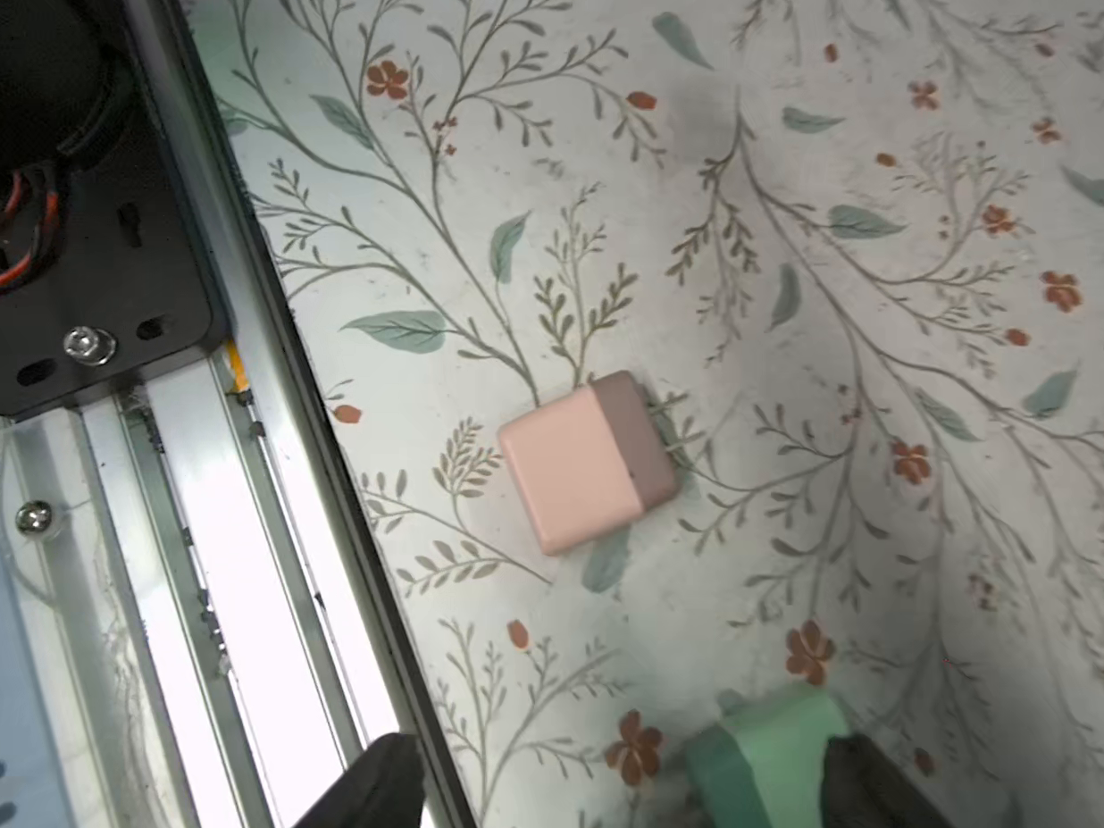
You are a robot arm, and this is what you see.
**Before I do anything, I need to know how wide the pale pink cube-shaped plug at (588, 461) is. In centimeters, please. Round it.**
4

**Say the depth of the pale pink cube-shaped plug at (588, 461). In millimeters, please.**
181

